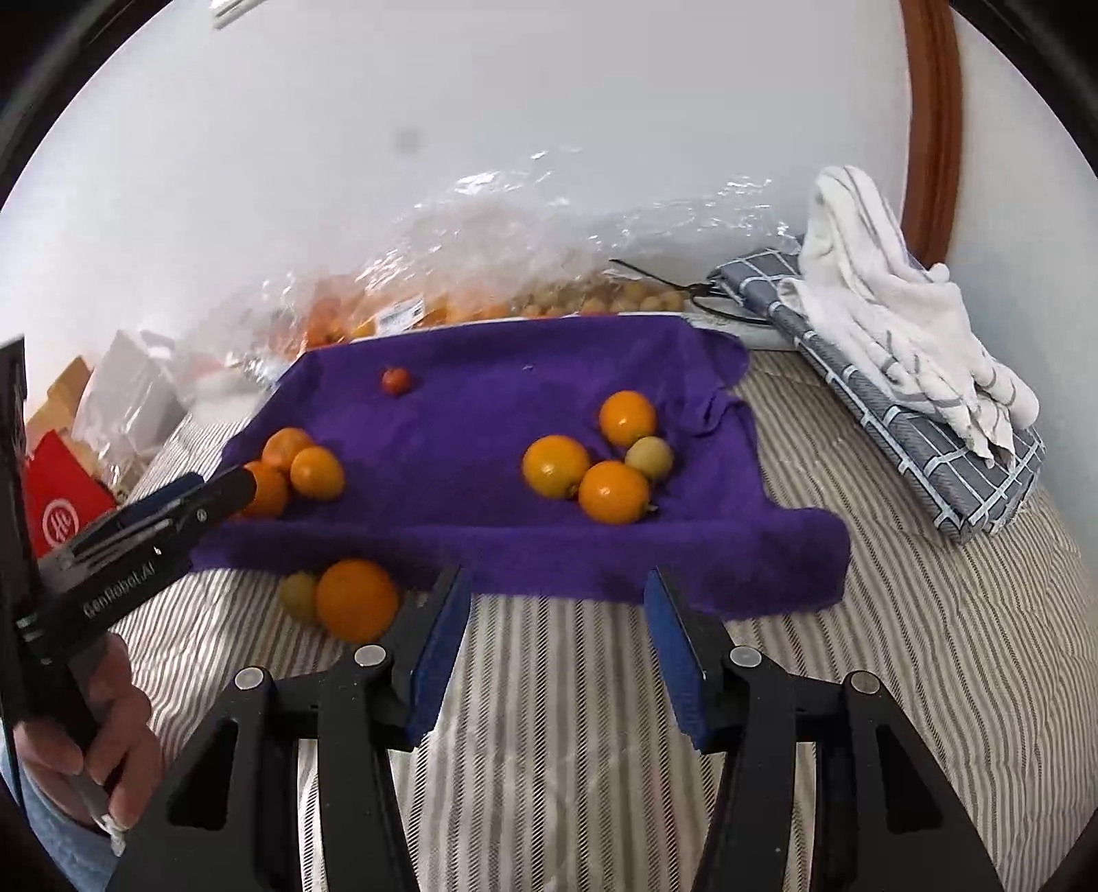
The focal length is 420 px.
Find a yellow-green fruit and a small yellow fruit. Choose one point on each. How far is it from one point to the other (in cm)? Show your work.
Yellow-green fruit: at (295, 589), depth ~ 17.1 cm
Small yellow fruit: at (650, 453), depth ~ 21.3 cm
Offset across the image ~ 18.7 cm
Depth offset = 21.3 - 17.1 = 4.2 cm
Straight-line distance = sqrt(offset across the image**2 + depth offset**2) = sqrt(18.7**2 + 4.2**2) = 19.2 cm
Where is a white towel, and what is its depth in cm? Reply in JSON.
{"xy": [897, 317], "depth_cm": 20.8}
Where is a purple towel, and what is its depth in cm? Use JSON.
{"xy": [436, 493], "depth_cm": 23.4}
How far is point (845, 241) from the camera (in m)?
0.236
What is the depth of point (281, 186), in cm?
33.9
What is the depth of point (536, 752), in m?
0.135
